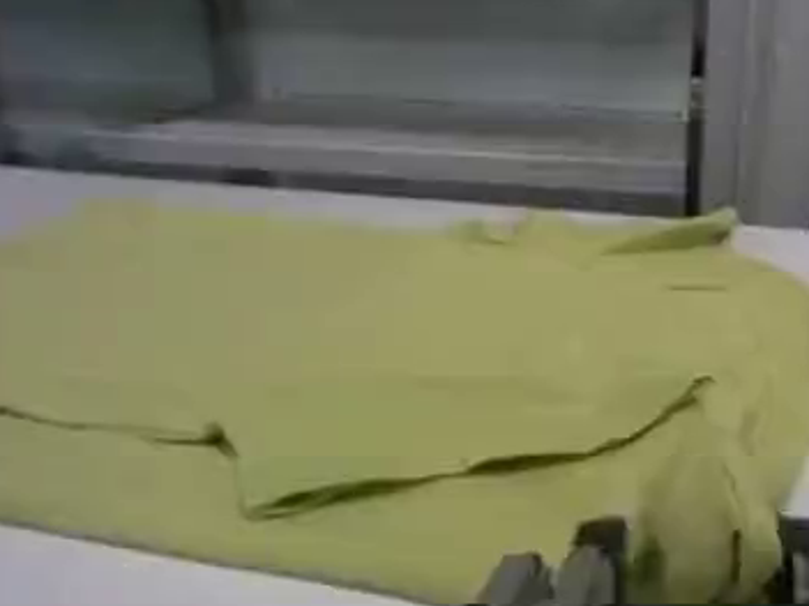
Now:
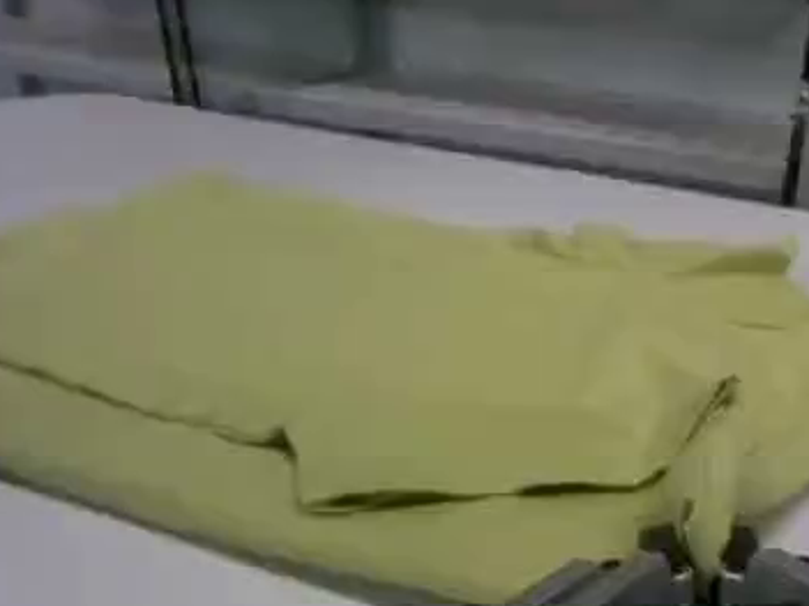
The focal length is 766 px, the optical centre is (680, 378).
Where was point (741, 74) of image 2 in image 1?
[638, 72]
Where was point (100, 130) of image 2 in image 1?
out of view
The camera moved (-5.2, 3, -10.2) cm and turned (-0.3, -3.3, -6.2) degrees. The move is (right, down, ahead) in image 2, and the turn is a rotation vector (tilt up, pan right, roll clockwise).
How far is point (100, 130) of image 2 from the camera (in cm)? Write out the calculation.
Match in image 1: out of view, so can't triangulate
Estimated depth ≈ 68.5 cm
